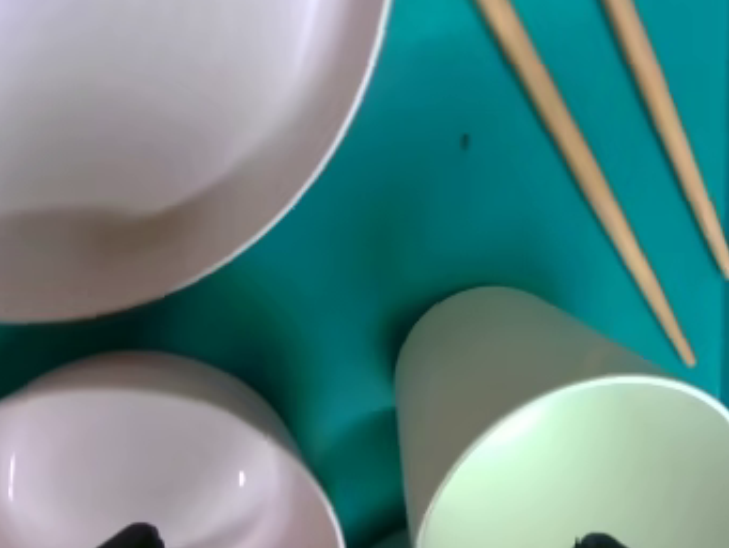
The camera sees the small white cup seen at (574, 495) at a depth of 18.8 centimeters.
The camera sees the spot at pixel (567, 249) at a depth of 21.4 centimeters.
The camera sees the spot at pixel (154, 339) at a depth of 20.9 centimeters.
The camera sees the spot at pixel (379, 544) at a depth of 24.0 centimeters.
